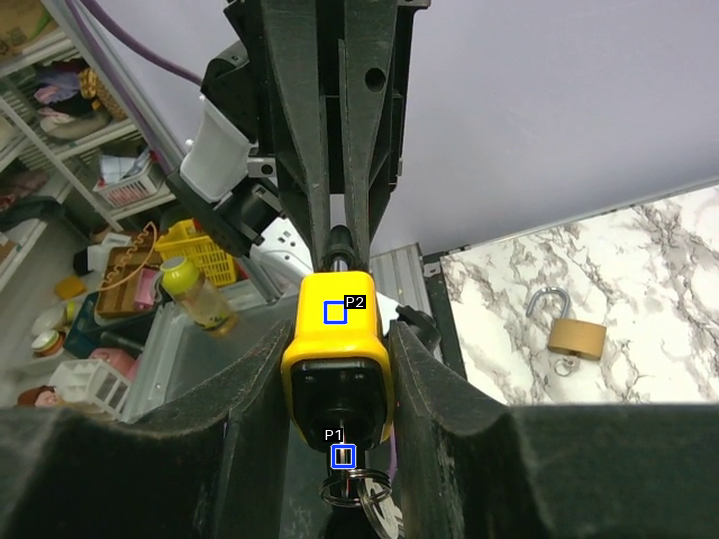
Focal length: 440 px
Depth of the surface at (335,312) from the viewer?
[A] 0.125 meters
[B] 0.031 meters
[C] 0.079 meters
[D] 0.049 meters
A
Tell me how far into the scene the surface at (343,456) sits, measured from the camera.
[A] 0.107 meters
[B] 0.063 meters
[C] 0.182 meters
A
